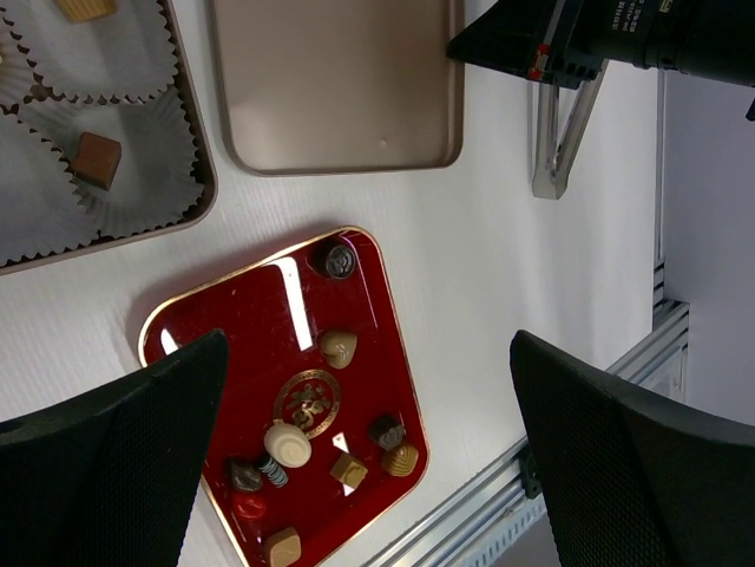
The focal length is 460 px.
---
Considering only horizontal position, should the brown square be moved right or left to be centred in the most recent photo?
right
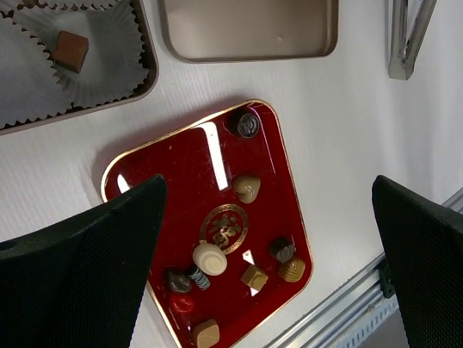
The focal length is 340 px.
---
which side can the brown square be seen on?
left
